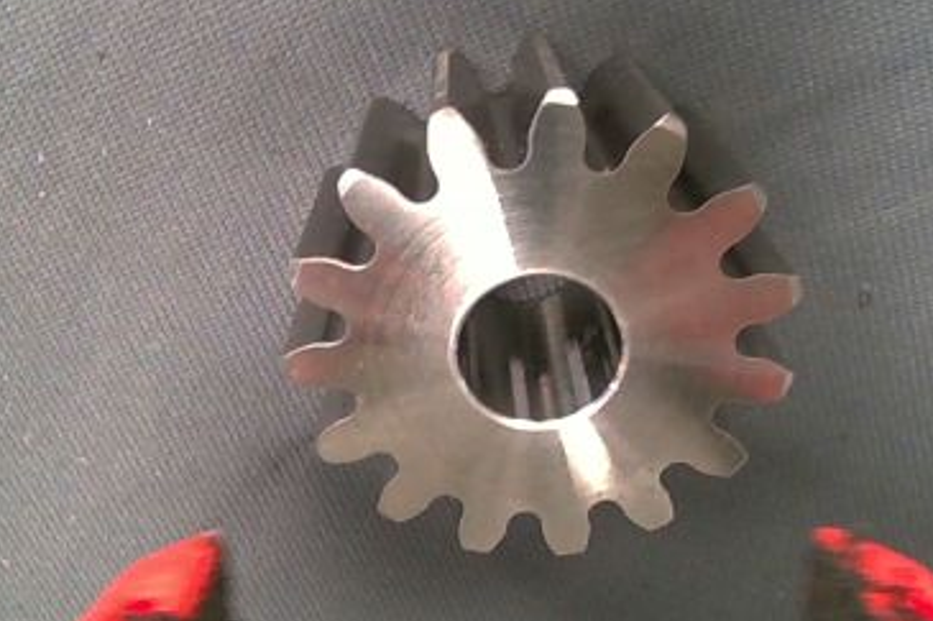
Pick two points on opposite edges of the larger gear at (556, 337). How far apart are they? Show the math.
Real size ≈ 4.7 cm
Edge pixels: (358, 147), (692, 467)
Size in pixels = √((692 − 358)² + (467 − 147)²) = 463 px
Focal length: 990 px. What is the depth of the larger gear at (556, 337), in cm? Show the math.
Depth = focal length × real size / size in pixels = 990 × 4.7 / 463 = 10.0 cm
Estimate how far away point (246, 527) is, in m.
0.143
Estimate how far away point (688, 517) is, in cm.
14.0
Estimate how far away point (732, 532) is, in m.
0.140
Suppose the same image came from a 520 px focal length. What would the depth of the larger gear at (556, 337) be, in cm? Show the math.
Depth = focal length × real size / size in pixels = 520 × 4.7 / 463 = 5.3 cm
